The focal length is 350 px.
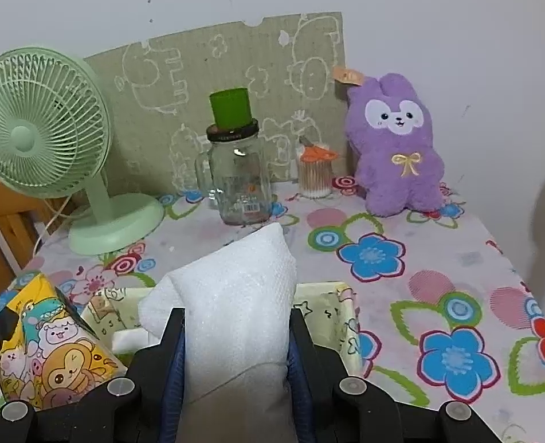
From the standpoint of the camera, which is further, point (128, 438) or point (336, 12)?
point (336, 12)

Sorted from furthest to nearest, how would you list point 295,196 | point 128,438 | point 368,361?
point 295,196 > point 368,361 > point 128,438

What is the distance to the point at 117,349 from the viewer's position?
8.92 inches

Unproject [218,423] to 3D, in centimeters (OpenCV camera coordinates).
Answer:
(-1.4, 5.8, 8.8)

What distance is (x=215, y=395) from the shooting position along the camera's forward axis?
0.090 meters

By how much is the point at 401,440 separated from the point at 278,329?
0.050 metres

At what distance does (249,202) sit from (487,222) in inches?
20.77

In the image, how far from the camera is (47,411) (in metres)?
0.064

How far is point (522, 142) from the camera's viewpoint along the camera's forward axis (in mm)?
566

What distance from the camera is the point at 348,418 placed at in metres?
0.071

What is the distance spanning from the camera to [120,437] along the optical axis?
0.060 meters

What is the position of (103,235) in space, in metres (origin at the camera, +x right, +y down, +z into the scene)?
(-0.255, 0.021, 0.492)

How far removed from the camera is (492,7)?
1.461 feet

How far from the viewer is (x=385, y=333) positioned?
30.8 cm

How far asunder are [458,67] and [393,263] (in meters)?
0.381

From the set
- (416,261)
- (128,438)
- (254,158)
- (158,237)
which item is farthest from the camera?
(158,237)

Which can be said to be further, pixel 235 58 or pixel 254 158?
pixel 235 58

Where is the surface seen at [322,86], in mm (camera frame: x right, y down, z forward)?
(84, -219, 543)

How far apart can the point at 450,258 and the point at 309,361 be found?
0.362 m

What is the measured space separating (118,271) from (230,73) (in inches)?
13.89

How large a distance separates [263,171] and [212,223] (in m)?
0.113

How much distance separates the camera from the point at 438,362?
269 millimetres

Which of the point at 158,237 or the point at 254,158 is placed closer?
the point at 254,158
